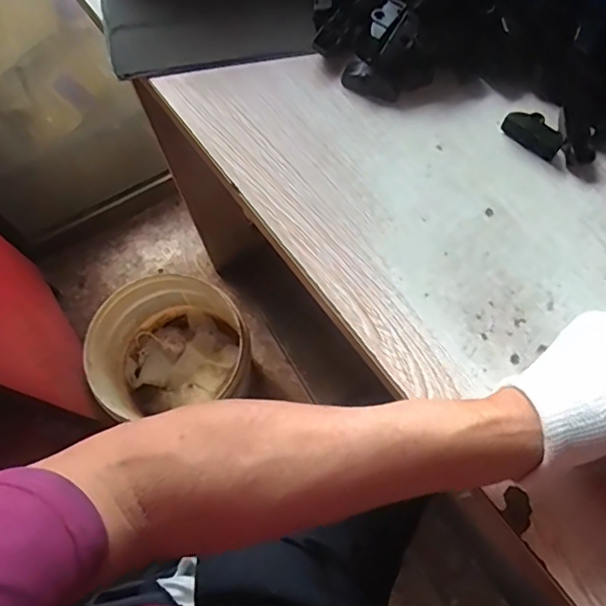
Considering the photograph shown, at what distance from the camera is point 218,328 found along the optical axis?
1129 mm

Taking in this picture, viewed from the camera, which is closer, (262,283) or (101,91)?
(262,283)

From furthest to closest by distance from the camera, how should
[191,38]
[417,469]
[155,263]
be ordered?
[155,263] → [191,38] → [417,469]

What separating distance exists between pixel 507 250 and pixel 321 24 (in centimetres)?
23.6

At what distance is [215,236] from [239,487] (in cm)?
82.7

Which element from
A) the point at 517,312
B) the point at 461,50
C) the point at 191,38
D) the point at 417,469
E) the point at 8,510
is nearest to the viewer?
the point at 8,510

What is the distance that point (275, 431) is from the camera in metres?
0.31

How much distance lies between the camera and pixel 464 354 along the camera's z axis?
0.37 meters

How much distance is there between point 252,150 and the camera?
0.43m

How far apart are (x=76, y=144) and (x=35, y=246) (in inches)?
10.43

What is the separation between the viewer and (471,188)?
41.7 cm

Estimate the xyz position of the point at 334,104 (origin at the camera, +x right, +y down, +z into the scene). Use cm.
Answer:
(2.6, -15.9, 45.0)

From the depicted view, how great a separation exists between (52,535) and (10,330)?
0.96m

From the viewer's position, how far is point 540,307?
0.38 meters

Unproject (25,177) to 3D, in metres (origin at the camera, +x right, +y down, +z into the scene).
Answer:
(-0.605, -0.272, 1.260)

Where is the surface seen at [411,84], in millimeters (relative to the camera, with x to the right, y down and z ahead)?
(88, -175, 449)

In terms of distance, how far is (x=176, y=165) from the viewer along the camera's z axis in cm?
92.7

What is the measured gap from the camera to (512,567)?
3.171 feet

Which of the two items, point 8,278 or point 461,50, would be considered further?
point 8,278

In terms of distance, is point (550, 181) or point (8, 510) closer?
point (8, 510)

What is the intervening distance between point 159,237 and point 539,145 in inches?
38.80

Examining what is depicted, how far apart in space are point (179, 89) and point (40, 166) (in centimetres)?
95.3

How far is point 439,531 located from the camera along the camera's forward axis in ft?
3.32
